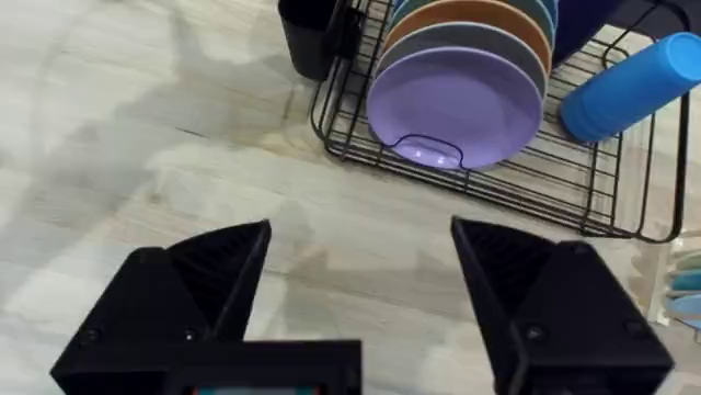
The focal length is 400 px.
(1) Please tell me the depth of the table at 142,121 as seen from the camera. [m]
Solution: 0.460 m
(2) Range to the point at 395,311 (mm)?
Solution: 448 mm
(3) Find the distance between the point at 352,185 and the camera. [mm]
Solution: 474 mm
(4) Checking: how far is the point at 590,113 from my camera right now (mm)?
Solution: 471 mm
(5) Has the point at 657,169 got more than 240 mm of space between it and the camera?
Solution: yes
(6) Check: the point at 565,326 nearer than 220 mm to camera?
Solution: yes
